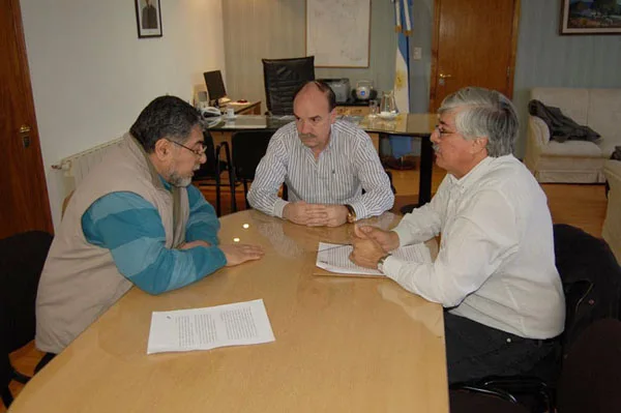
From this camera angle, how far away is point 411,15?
21.3 feet

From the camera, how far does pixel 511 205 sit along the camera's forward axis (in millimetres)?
1624

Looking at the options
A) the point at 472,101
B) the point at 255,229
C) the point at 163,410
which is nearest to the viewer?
the point at 163,410

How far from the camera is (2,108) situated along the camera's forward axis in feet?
10.7

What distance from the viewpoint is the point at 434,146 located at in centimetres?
193

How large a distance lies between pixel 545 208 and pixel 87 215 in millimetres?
1364

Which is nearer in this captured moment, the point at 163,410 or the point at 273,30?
the point at 163,410

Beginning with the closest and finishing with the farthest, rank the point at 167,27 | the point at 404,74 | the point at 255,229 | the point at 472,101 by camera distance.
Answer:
the point at 472,101 < the point at 255,229 < the point at 167,27 < the point at 404,74

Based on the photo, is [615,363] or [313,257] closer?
[615,363]

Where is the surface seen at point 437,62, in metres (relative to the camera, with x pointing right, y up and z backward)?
(1.51, 1.72, -6.81)

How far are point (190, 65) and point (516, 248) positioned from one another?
503 centimetres

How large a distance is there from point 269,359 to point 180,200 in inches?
33.8

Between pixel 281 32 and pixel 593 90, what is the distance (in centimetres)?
370

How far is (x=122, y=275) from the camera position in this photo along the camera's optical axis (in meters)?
1.71

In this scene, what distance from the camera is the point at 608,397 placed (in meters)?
1.14

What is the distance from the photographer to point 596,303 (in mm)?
1584

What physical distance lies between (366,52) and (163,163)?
552 centimetres

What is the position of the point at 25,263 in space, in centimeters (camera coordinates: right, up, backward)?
(-89, -18, -177)

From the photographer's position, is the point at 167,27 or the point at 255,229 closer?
the point at 255,229

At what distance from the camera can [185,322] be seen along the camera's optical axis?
1.47 meters

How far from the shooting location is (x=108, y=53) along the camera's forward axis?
4.34m

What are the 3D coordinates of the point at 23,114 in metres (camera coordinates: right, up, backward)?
(-1.72, 0.55, -3.42)

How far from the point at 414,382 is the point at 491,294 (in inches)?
25.1
